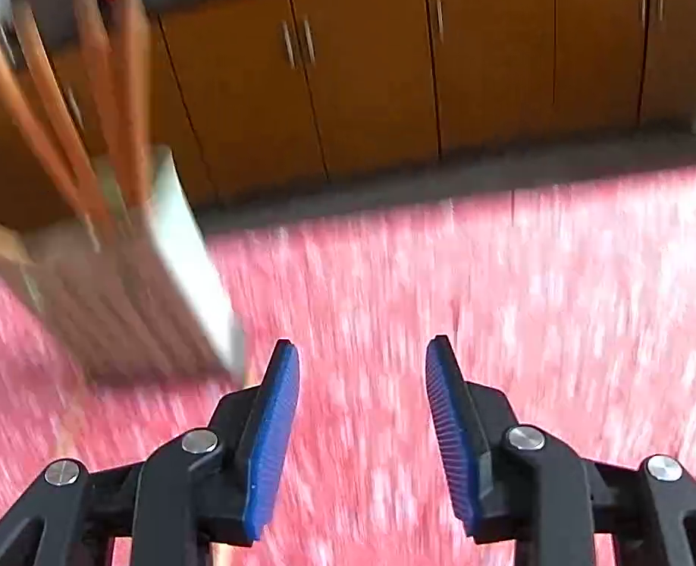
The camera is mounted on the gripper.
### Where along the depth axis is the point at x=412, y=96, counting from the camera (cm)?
133.9 cm

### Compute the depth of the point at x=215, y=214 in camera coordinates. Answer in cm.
158.3 cm

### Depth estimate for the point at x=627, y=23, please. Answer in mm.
1170 mm

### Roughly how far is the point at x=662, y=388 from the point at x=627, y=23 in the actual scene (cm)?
148.8 cm

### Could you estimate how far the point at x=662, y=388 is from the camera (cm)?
24.4 cm

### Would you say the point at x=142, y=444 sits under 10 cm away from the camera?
nope

